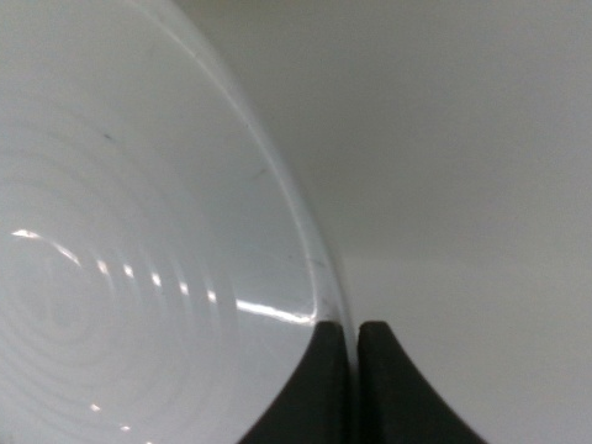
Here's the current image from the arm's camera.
The distance of the white bowl located at x=85, y=248 from the spot at x=497, y=104 is about 0.157 meters.
Measured from the camera, the white bowl located at x=85, y=248 is 0.138 meters away.
The estimated depth of the spot at x=565, y=333 from the camera is 0.218 meters.
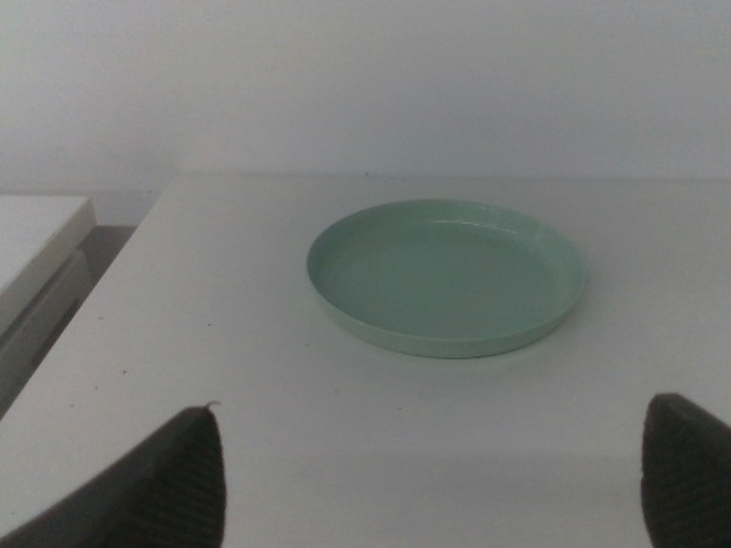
The distance of the spot at x=376, y=216 from the spot at x=542, y=286 is about 0.142 meters.
Measured from the camera, the green bowl located at x=445, y=277 is 0.475 meters away.
The estimated depth of the spot at x=527, y=114 from the camera is 0.604 meters.
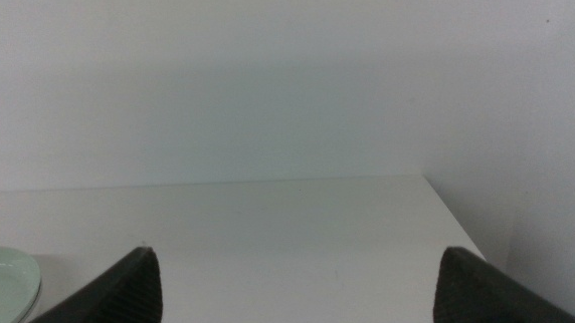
The distance of the spot at x=1, y=130 from the spot at x=133, y=83 is about 0.201 meters.
Measured from the camera, the spot at x=470, y=260 is 0.108 meters away.
The estimated depth of the spot at x=1, y=130 from the camera is 0.626 meters.
